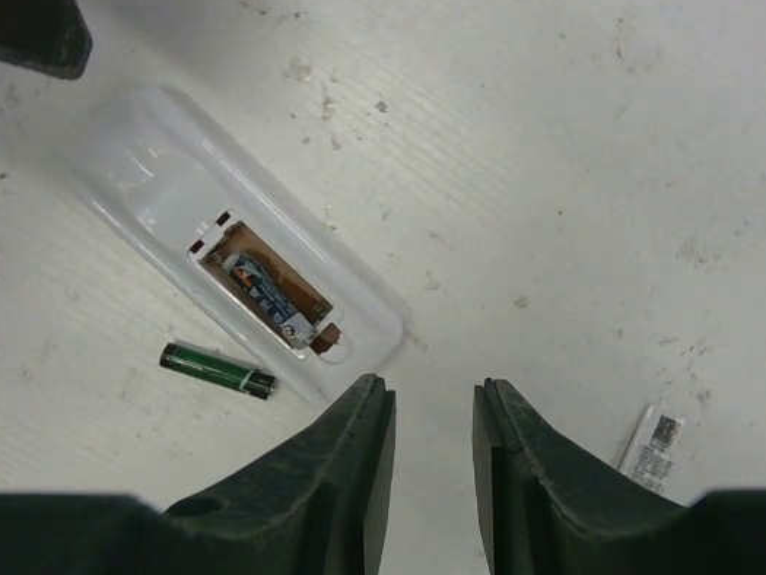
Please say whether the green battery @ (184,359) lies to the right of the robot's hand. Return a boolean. False
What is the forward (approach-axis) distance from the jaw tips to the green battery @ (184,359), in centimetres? 5.8 cm
